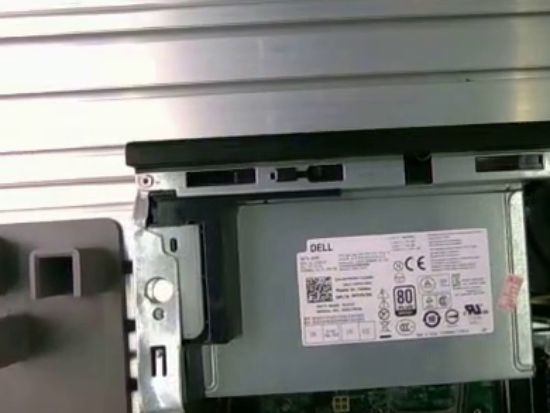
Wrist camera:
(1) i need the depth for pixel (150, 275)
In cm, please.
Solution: Depth: 21.4 centimetres.
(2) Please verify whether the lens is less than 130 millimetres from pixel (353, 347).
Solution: Nope.
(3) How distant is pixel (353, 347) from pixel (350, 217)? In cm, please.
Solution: Roughly 5.2 centimetres.
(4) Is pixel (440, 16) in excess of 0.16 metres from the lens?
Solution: Yep.
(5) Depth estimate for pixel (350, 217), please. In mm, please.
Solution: 222 millimetres or so.
